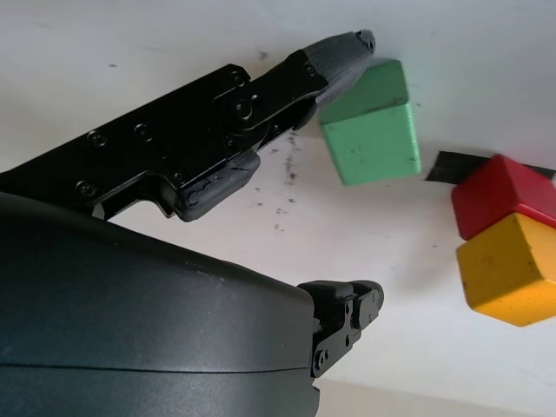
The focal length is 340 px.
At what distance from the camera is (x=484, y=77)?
195mm

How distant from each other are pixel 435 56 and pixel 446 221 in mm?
147

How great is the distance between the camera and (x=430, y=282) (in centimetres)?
36.7

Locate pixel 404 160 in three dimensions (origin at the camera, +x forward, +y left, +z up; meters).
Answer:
(0.191, -0.067, 0.027)

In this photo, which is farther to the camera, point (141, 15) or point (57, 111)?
point (57, 111)

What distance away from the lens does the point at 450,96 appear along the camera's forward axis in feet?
0.679

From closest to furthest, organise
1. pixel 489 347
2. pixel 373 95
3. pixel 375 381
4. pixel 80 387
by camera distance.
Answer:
pixel 80 387 → pixel 373 95 → pixel 489 347 → pixel 375 381

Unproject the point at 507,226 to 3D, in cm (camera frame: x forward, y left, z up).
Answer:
(20.3, -13.3, -1.0)

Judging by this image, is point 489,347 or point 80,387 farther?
point 489,347

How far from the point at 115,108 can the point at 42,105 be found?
62mm

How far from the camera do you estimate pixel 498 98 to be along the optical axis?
0.203 metres

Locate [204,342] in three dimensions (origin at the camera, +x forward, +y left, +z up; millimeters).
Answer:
(65, 15, -26)

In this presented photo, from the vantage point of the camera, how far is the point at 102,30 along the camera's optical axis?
208 millimetres

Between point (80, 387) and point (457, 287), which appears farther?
point (457, 287)

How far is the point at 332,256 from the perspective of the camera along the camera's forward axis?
352mm

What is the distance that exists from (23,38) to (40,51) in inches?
0.43

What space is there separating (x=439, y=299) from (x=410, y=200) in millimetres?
176

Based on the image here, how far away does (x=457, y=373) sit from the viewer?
0.562m

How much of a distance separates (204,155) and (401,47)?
0.156 meters

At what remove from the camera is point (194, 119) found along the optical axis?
3.36 inches

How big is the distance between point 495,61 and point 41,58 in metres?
0.286

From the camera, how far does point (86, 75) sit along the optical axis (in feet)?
0.766

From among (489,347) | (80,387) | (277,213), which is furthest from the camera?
(489,347)
